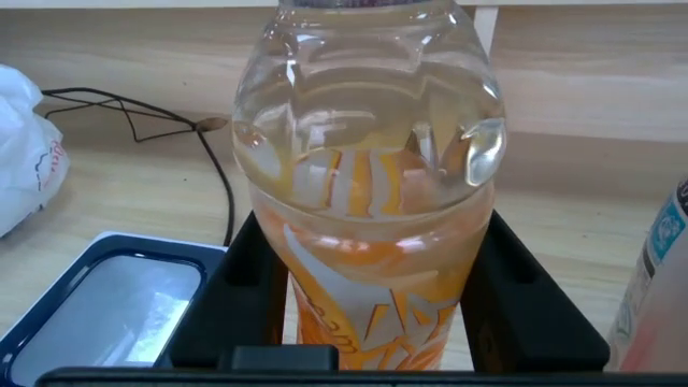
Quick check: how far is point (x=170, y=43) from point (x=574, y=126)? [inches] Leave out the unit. 20.6
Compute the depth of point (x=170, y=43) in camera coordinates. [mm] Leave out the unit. 478
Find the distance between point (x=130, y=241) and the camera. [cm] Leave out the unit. 20.3
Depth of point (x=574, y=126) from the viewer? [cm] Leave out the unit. 39.5
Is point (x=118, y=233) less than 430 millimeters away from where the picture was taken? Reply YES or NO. YES
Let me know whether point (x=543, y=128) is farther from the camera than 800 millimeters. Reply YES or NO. NO
